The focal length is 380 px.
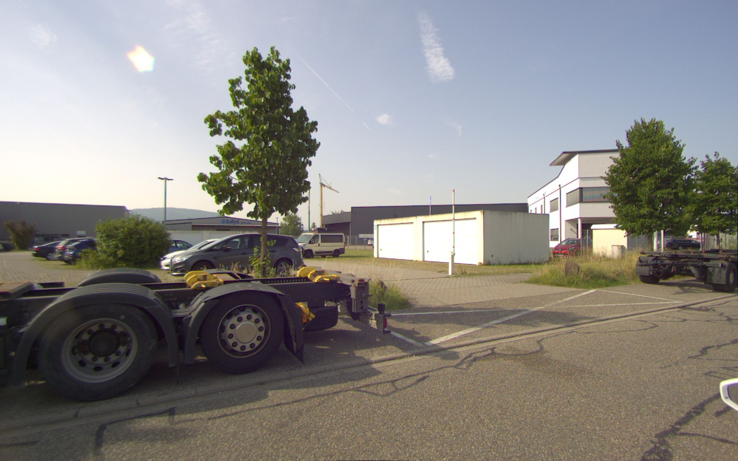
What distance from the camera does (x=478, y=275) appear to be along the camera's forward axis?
558 inches

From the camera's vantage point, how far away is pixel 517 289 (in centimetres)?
1087

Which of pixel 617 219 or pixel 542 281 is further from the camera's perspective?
pixel 617 219

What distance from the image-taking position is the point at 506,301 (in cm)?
909

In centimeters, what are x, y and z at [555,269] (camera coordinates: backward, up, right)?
(-1256, -117, 609)

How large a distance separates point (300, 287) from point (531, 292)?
24.3 feet

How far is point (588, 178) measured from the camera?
39.9 m

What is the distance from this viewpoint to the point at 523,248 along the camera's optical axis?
2325 centimetres

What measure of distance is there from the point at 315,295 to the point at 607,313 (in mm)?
6355

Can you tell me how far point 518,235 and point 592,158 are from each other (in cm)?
2321

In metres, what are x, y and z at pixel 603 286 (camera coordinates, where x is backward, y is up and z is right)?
(-11.89, -1.59, 7.28)

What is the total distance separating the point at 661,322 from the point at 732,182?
1759 cm

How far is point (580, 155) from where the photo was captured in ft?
131

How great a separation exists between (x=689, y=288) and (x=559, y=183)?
38.7m

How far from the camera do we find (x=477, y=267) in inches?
677

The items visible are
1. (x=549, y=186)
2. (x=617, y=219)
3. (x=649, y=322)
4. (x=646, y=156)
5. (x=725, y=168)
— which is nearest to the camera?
(x=649, y=322)

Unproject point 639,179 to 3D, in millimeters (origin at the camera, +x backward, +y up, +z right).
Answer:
(-15290, 2072, 10821)

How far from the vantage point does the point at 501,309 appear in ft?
26.5

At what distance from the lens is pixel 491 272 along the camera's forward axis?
15.4 m

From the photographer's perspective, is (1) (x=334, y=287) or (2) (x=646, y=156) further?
(2) (x=646, y=156)

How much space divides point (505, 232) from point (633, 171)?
7.69 metres

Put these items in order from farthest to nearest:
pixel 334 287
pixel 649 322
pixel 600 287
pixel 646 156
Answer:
pixel 646 156
pixel 600 287
pixel 649 322
pixel 334 287

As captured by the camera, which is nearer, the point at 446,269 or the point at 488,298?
the point at 488,298
